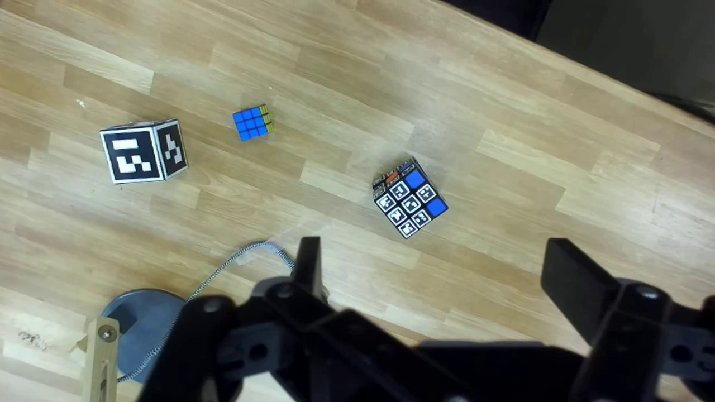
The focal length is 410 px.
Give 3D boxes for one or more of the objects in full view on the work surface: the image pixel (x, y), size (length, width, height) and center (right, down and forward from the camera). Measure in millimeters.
1. black and white marker cube: [152, 151], [58, 56, 58], [-214, -55, 426] mm
2. blue Rubik's cube: [251, 123], [31, 29, 29], [-107, -83, 429] mm

